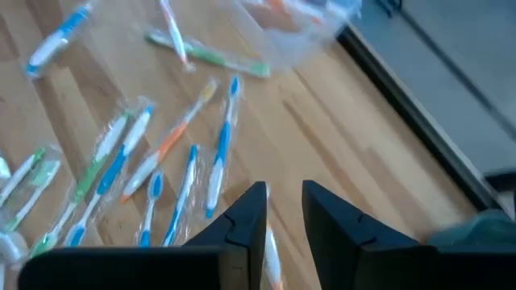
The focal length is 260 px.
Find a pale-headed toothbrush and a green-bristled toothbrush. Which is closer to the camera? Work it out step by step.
Pale-headed toothbrush: at (149, 164), depth ~ 29.9 cm
Green-bristled toothbrush: at (206, 53), depth ~ 36.3 cm
Depths: 29.9 < 36.3
Closer to the camera: pale-headed toothbrush
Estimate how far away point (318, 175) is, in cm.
32.3
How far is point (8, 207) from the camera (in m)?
0.27
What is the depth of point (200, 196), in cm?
29.5
